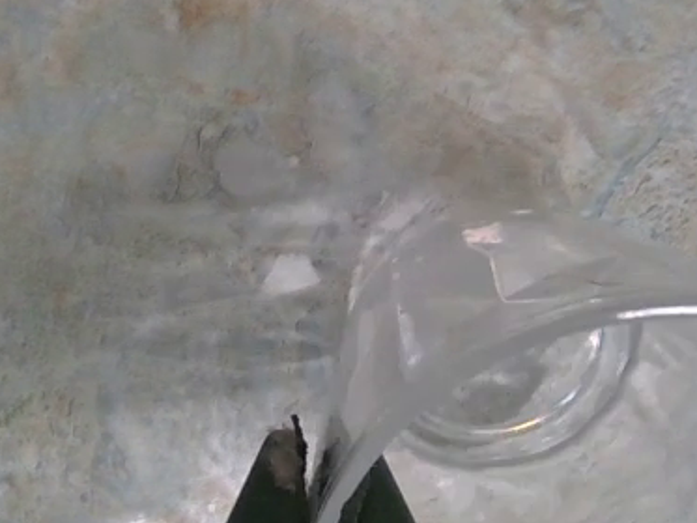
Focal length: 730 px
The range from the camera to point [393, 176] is 15.0cm.
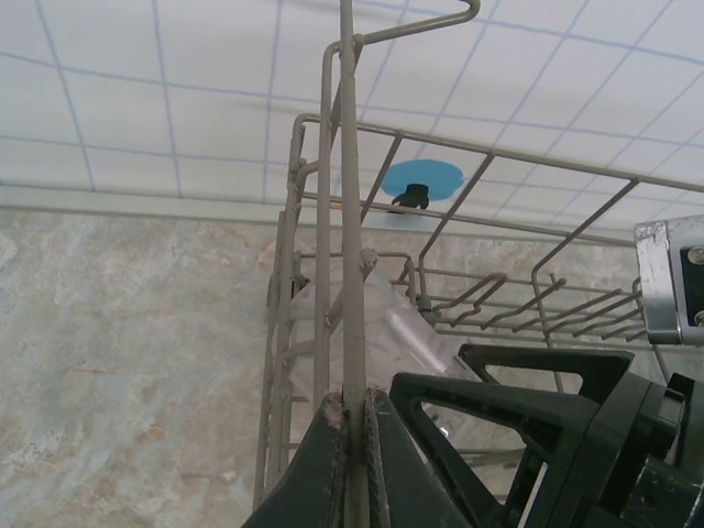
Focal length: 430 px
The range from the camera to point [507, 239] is 45.9cm.
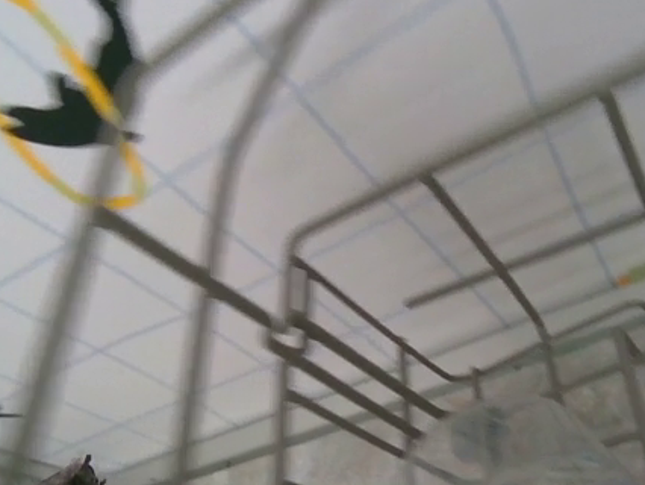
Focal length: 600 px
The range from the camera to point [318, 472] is 36.7cm.
